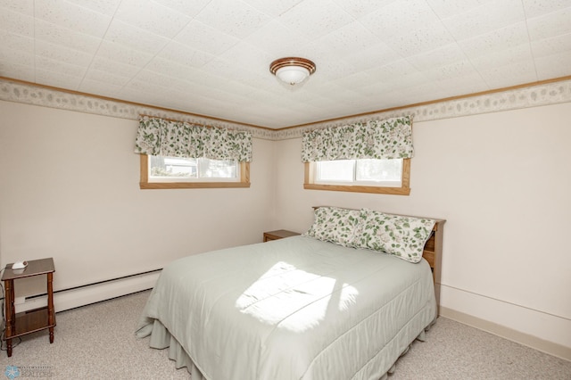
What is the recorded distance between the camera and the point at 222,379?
4.87ft

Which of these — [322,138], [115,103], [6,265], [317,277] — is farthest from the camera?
[322,138]

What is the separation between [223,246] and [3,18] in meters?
3.16

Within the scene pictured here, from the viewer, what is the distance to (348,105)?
308cm

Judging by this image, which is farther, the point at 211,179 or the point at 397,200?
the point at 211,179

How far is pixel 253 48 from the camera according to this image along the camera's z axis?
1.77 m

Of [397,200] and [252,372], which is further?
[397,200]

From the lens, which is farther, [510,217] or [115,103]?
[115,103]

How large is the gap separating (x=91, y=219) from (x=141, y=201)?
52 cm

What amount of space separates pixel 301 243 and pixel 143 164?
6.77 feet

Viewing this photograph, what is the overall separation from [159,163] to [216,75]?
1.69 m

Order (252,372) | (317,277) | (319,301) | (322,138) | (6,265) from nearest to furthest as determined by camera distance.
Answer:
1. (252,372)
2. (319,301)
3. (317,277)
4. (6,265)
5. (322,138)

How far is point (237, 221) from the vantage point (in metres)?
4.18

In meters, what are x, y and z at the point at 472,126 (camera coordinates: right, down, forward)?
(1.79, -0.61, 2.62)

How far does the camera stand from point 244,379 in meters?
1.36

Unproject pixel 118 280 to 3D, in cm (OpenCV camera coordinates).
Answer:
(-189, 102, 309)

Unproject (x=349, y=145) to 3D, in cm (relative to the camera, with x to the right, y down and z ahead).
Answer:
(83, -57, 354)

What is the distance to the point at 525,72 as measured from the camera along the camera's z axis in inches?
81.8

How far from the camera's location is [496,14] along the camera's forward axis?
4.51 ft

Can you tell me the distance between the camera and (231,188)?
408 cm

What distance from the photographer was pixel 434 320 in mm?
2691

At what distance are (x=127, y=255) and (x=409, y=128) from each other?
3.50 m

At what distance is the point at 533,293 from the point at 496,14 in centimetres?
227
